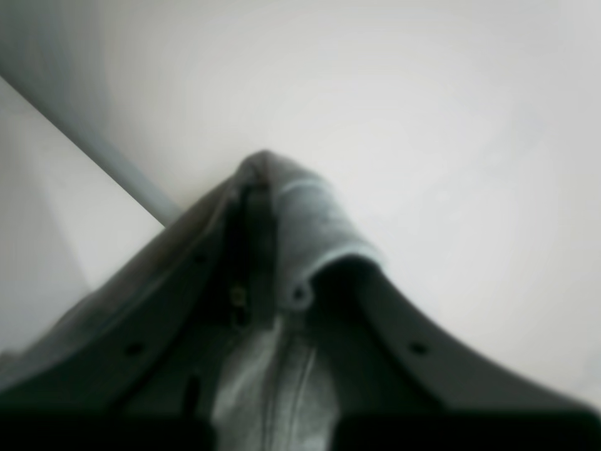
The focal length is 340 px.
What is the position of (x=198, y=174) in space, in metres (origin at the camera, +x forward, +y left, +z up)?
(0.636, 0.193, 0.096)

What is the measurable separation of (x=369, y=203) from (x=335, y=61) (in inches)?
8.42

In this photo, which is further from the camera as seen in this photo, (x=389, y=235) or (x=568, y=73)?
(x=389, y=235)

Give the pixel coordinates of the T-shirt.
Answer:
(309, 213)

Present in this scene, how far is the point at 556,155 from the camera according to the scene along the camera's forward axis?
0.441 m

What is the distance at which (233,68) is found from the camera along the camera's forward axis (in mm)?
525

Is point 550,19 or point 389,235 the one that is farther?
point 389,235

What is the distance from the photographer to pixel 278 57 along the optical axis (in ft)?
1.628

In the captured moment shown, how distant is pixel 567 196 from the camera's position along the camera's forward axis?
18.04 inches

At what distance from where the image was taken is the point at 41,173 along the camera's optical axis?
519 mm

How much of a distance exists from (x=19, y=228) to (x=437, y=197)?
59.5 cm

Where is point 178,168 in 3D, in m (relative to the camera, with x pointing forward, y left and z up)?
(0.644, 0.234, 0.110)

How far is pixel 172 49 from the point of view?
1.779 ft

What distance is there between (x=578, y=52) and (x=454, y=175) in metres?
0.180

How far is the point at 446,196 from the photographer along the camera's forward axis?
20.01 inches

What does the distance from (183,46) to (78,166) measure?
0.269 meters

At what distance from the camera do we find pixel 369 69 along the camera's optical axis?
0.466m
